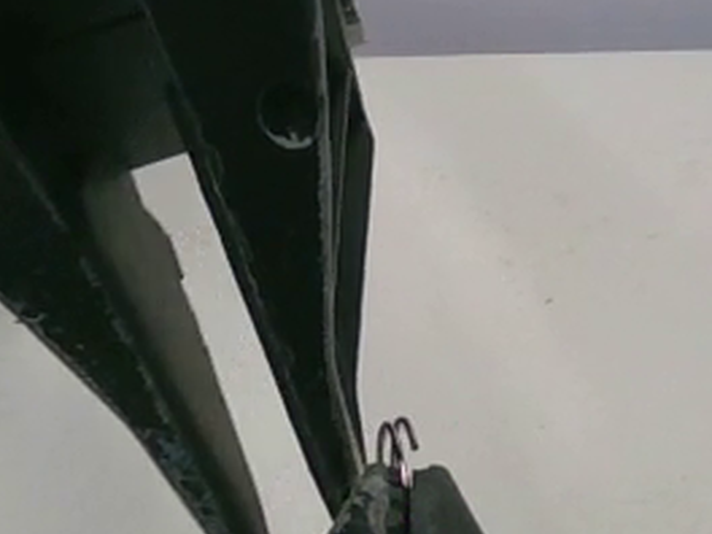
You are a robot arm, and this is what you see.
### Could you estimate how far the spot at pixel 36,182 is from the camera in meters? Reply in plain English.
The estimated depth of the spot at pixel 36,182 from the camera is 0.134 meters.

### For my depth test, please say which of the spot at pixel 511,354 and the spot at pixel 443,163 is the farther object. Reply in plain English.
From the camera's viewpoint, the farther of the spot at pixel 511,354 and the spot at pixel 443,163 is the spot at pixel 443,163.

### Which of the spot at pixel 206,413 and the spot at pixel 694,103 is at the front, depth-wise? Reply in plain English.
Between the spot at pixel 206,413 and the spot at pixel 694,103, the one that comes first in depth is the spot at pixel 206,413.

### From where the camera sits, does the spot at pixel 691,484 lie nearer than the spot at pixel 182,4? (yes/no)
No

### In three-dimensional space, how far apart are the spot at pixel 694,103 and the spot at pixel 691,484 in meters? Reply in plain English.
The vector from the spot at pixel 694,103 to the spot at pixel 691,484 has a length of 0.368 meters.

